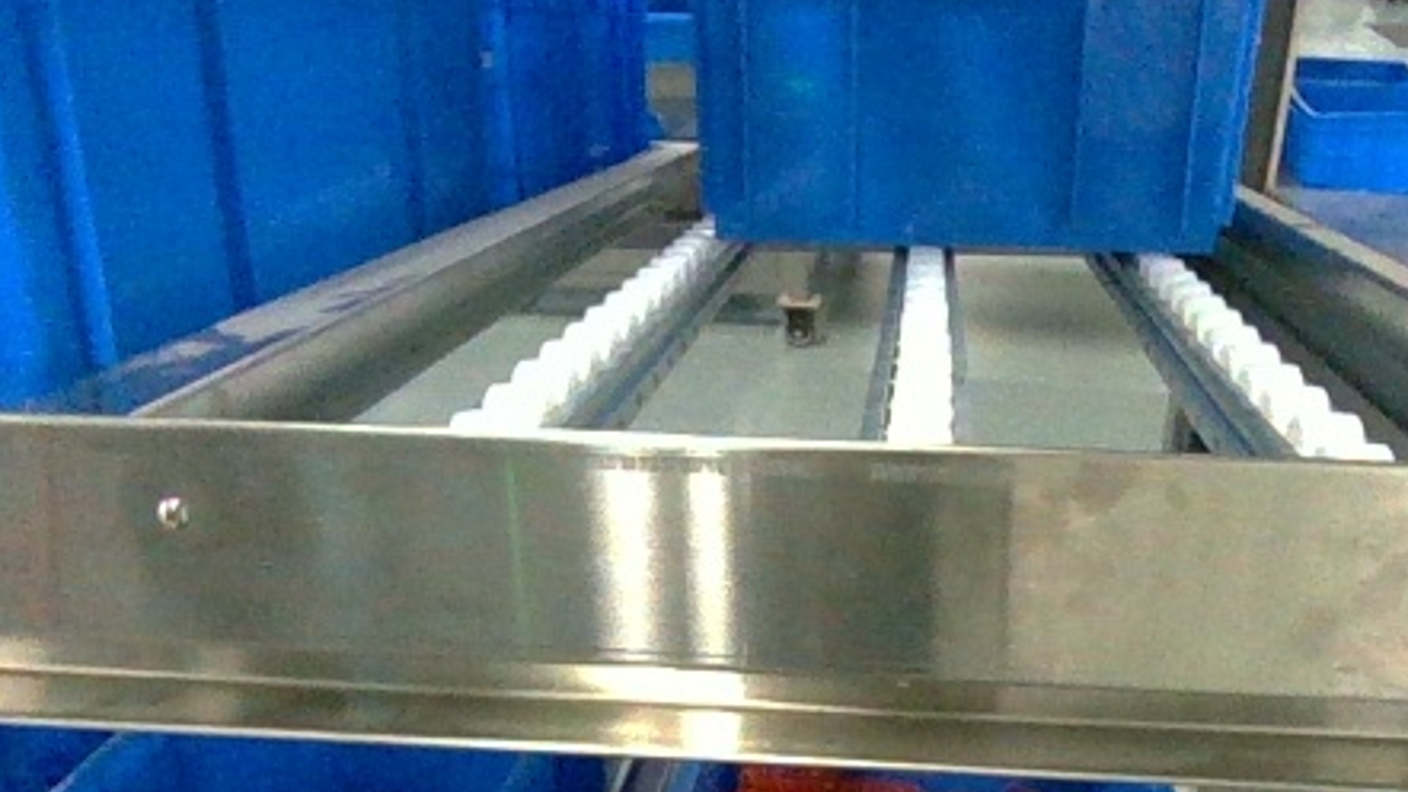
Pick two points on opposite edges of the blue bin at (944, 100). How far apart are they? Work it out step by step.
Actual span ~ 32.7 cm
Edges: (699, 99), (1245, 102)
Span in the image = sqrt((1245 - 699)**2 + (102 - 99)**2) = 546 px
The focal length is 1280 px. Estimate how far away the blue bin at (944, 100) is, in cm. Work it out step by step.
Distance from the camera = focal length * actual span / span in the image = 1280 * 32.7 / 546 = 76.7 cm
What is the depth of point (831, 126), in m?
0.783
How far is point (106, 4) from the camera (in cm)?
42.0
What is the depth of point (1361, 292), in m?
0.616
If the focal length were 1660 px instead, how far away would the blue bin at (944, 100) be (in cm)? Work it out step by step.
Distance from the camera = focal length * actual span / span in the image = 1660 * 32.7 / 546 = 99.4 cm
